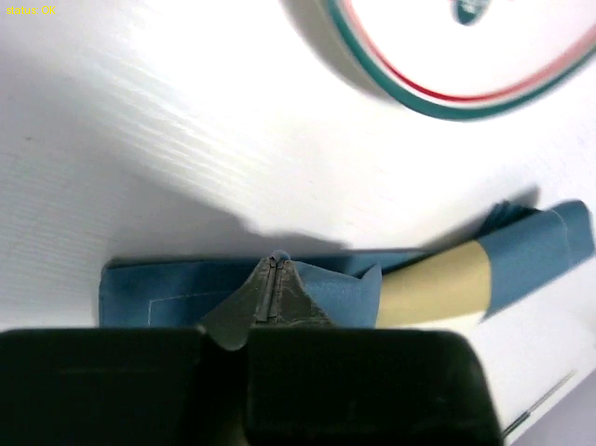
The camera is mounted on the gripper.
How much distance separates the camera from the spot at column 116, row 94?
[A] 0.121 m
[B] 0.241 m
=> [A]
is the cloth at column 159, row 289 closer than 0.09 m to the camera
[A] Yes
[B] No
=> [B]
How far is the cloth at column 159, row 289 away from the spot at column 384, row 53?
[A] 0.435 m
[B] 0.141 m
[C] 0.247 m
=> [B]
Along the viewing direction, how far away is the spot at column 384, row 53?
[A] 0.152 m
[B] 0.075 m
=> [A]
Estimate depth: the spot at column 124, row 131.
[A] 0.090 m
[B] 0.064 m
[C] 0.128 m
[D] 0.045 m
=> [C]
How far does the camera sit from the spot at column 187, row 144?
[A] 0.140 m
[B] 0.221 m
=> [A]
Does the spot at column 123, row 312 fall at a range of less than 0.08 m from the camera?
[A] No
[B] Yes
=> [A]
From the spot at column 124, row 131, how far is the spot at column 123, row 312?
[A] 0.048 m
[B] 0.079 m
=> [B]
